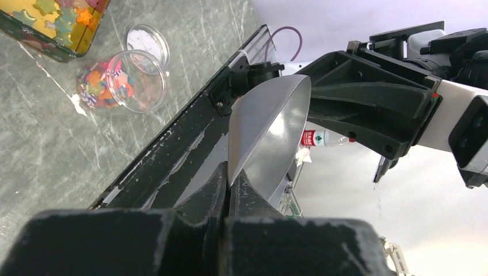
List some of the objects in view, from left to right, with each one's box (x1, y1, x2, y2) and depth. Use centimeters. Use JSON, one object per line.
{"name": "clear plastic jar", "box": [77, 49, 166, 113], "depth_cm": 42.2}
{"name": "clear round lid", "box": [107, 49, 166, 113], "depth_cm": 42.5}
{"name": "clear round lid", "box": [125, 24, 170, 74], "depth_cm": 44.3}

